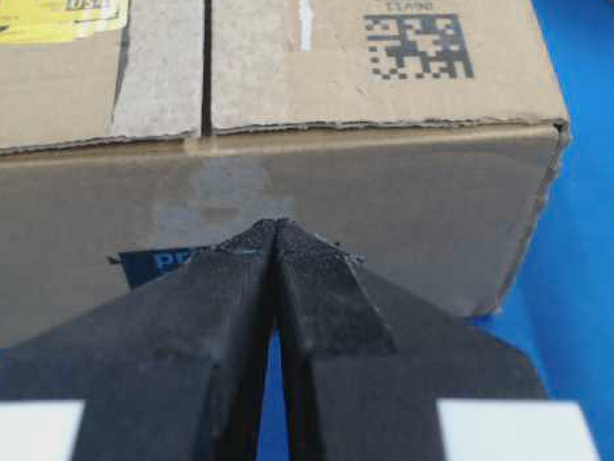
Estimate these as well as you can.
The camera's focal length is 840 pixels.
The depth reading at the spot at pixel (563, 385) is 30.6 centimeters.
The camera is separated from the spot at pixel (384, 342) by 8.3 centimeters.
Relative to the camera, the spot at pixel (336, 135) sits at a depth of 24.1 centimeters.
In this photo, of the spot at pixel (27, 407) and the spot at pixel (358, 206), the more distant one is the spot at pixel (358, 206).
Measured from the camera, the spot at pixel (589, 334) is 32.0 centimeters away.
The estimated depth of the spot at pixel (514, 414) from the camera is 6.9 centimeters.
